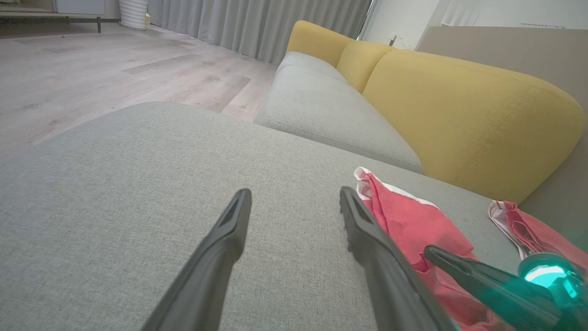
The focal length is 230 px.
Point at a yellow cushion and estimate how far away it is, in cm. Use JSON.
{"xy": [489, 123], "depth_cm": 60.0}
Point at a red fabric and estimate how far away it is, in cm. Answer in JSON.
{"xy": [415, 223], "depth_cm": 22.7}
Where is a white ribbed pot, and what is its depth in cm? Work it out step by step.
Location: (131, 21)
Edges: (121, 15), (145, 15)
Apparent size = 145 - 121 = 24 px
Physical size ~ 27.4 cm
Distance from the camera = focal length * physical size / apparent size = 230 * 27.4 / 24 = 262.6 cm
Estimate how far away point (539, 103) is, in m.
0.542
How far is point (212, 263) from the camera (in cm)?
6.7
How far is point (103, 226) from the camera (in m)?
0.188
